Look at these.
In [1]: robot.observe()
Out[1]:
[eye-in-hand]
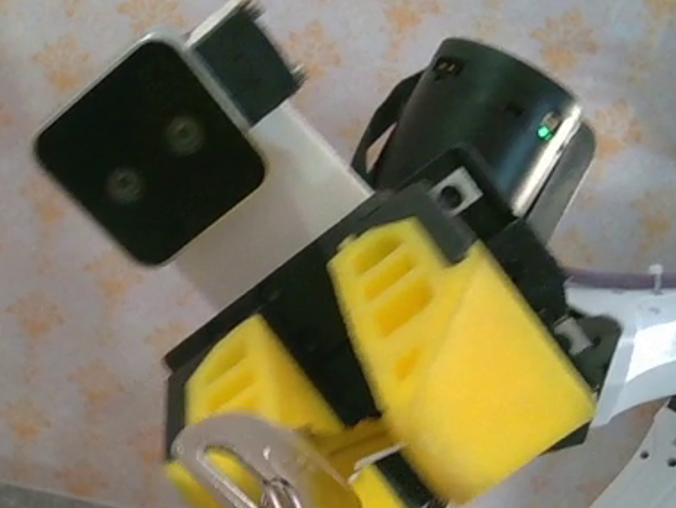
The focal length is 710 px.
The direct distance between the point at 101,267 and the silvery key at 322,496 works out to 639 mm.
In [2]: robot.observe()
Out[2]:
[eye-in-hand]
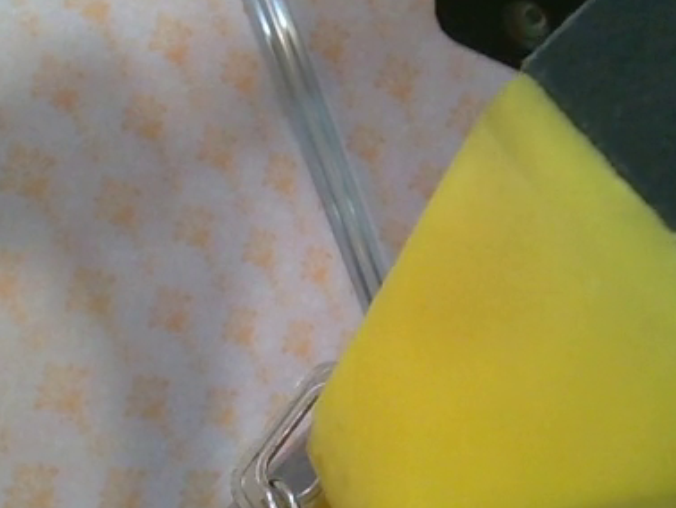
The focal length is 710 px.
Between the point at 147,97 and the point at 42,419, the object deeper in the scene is the point at 147,97.
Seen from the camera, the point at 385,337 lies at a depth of 62 mm.
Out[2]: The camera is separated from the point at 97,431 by 659 mm.
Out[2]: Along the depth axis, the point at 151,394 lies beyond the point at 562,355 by 657 mm.
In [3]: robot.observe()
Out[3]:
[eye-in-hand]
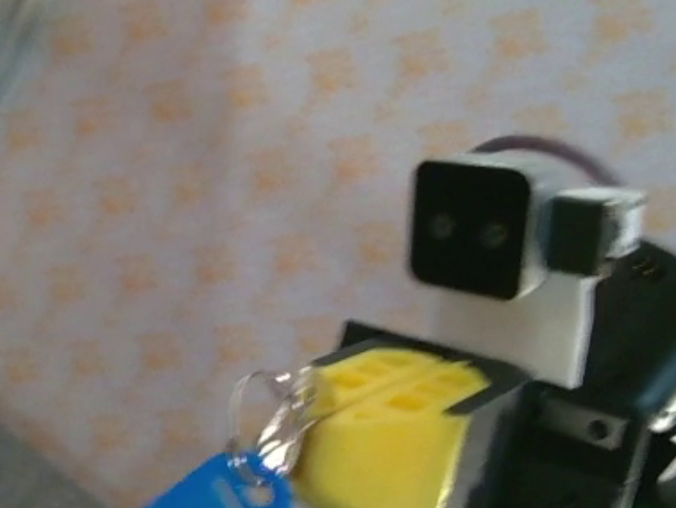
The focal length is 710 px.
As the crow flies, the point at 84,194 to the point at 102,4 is 213 mm.
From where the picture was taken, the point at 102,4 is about 806 mm away.
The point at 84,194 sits 819 mm from the camera.
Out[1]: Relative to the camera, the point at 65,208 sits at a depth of 672 mm.
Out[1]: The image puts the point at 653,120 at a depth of 678 mm.
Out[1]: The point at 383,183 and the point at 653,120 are 518 mm apart.
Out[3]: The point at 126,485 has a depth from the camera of 822 mm.
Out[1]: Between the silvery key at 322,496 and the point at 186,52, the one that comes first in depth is the silvery key at 322,496.
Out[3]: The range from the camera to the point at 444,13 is 746 mm.
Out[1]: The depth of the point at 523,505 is 779 mm.
